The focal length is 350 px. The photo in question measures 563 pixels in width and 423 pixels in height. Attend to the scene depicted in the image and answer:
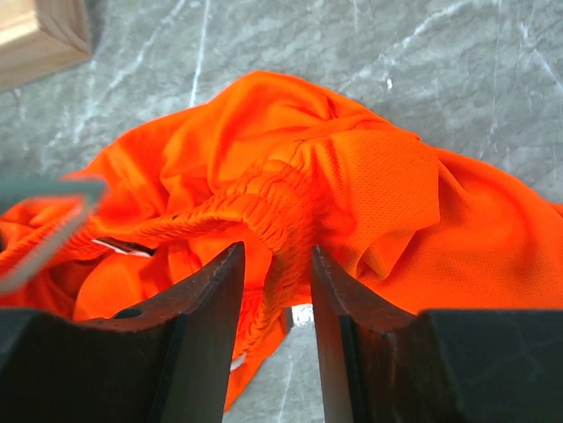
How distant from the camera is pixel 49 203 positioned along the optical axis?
267mm

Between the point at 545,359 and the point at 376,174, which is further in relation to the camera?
the point at 376,174

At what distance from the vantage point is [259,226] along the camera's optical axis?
0.14 metres

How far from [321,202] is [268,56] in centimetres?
16.0

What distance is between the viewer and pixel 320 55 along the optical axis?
26.2 centimetres

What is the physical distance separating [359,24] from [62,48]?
0.814 ft

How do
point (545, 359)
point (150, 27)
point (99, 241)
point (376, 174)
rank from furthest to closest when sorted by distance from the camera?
point (150, 27), point (99, 241), point (376, 174), point (545, 359)

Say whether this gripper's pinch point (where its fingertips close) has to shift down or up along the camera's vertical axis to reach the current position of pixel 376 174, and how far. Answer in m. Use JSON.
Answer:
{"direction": "up", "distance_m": 0.035}

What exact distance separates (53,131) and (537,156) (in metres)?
0.40

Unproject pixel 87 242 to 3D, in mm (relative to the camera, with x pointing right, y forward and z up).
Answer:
(-141, 241, -23)

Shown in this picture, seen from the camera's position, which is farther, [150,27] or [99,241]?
[150,27]

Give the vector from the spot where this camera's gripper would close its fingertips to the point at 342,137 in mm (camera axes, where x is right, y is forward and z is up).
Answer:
(31, 15, 53)

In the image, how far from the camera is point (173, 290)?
93mm

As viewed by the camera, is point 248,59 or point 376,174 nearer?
point 376,174

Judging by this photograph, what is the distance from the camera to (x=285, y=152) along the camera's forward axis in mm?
166

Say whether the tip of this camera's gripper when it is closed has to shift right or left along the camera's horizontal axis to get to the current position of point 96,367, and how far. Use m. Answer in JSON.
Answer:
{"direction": "left", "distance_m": 0.019}

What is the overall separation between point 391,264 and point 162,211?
0.550 ft

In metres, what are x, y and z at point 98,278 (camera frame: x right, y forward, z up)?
(-0.143, 0.258, -0.051)

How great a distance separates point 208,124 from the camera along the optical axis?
0.27 metres

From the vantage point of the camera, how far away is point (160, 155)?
0.27 metres

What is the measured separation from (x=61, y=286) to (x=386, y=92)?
0.958 ft

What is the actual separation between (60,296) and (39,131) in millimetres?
165

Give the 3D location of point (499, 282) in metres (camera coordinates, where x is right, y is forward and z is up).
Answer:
(0.123, 0.200, -0.043)

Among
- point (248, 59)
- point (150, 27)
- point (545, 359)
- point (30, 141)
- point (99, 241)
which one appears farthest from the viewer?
point (30, 141)

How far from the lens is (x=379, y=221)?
0.16 metres

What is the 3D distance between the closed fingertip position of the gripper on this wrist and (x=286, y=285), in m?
0.02

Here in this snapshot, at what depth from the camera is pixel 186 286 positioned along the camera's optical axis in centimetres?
9.5
